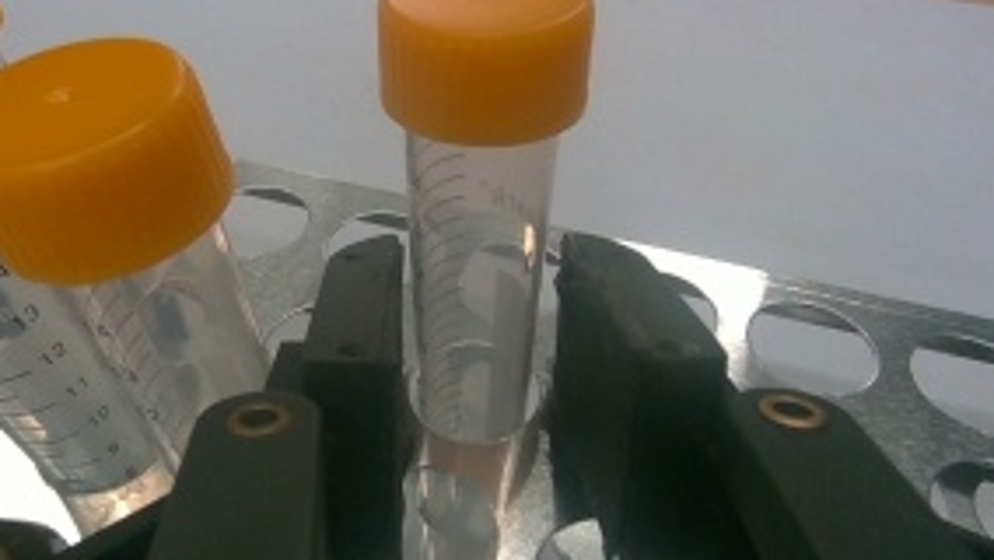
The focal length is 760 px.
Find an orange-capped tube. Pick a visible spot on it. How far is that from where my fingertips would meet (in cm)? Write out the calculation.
Where the fingertips would meet: pixel (486, 352), depth ≈ 11.2 cm
Orange-capped tube: pixel (85, 152), depth ≈ 5.6 cm
Forward = object depth − fingertip depth = 5.6 − 11.2 = -5.6 cm
Right of the fingertips ≈ -3.4 cm
Down from the fingertips ≈ -1.8 cm
Total distance = √(forward² + right² + down²) = √((-5.6)² + (-3.4)² + (-1.8)²) = 6.8 cm
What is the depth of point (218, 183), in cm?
6.5
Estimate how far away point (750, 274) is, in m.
0.12
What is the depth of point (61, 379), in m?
0.09
